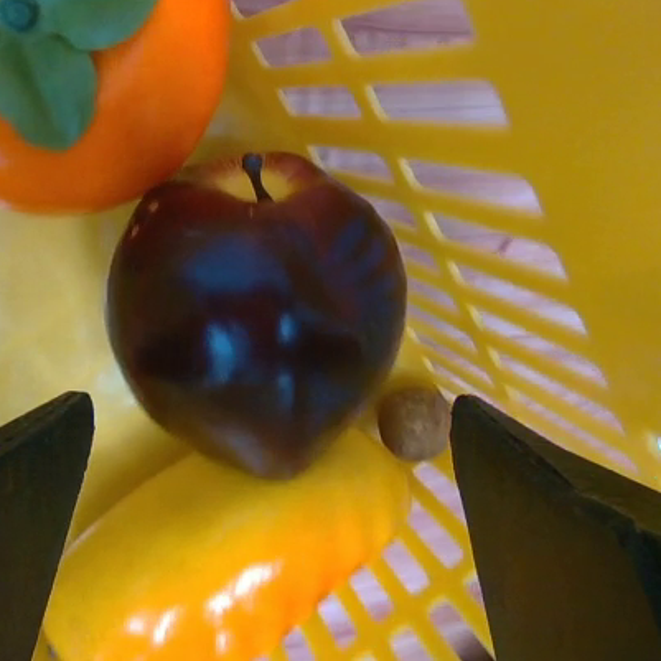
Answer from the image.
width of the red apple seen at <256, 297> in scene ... 0.072 m
